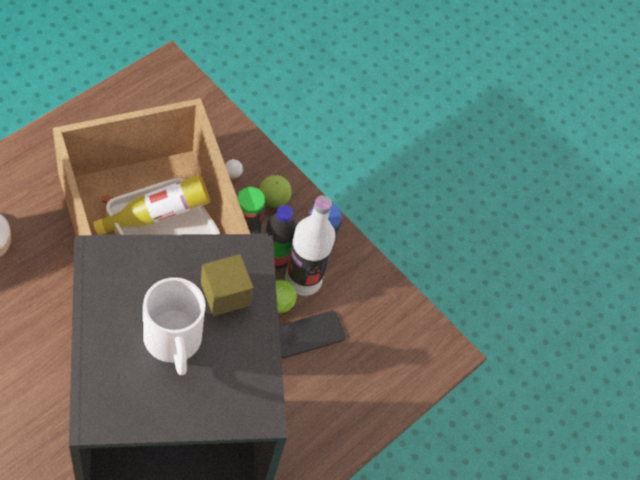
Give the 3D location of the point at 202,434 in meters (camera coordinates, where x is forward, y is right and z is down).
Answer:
(1.420, -0.150, 0.248)

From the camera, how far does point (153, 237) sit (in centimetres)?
155.1

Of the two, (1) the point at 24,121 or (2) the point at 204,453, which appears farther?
(1) the point at 24,121

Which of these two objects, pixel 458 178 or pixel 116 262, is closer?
pixel 116 262

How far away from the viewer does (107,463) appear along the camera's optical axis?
1.71 meters

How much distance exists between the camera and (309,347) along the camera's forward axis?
2198 mm

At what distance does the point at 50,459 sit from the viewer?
2027 mm

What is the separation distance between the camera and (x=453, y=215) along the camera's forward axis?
348.7 cm

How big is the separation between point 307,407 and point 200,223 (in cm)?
44.1

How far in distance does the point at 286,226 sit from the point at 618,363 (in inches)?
60.59

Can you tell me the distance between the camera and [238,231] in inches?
84.65

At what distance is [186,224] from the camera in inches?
89.38

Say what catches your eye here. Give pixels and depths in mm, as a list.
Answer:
- mug (173,313): 1494 mm
- bottle (282,234): 2171 mm

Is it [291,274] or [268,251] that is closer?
[268,251]

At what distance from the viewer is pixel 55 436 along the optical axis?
2.05m

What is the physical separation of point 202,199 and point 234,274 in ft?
2.42

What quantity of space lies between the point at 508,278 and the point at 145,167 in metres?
1.43

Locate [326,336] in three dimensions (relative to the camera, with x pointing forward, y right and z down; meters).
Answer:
(2.214, 0.013, 0.192)
